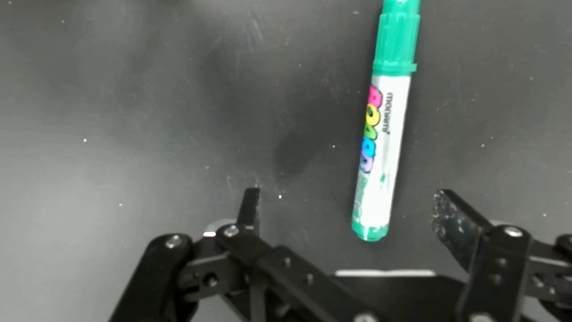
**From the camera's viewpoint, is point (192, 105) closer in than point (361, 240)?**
Yes

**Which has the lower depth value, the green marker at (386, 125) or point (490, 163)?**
The green marker at (386, 125), by the look of it.

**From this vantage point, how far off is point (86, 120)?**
Around 16.2 cm.

